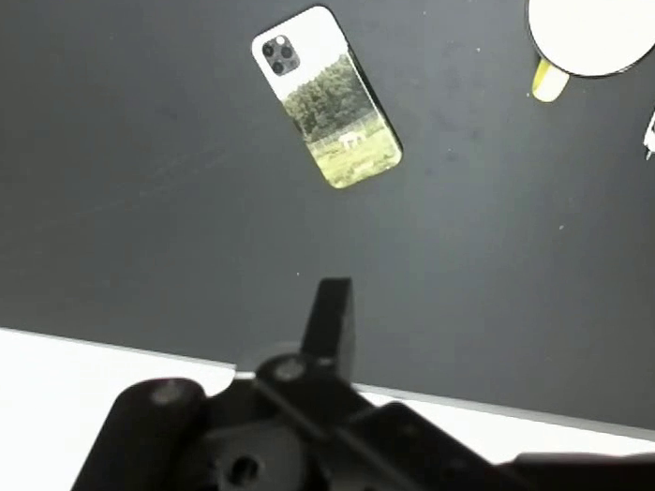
1. Judging by the image, how wide do you think the phone is?
The real-world width of the phone is close to 7.3 cm.
2. How much length does the phone have?
The physical length of the phone comes to roughly 14.9 cm.
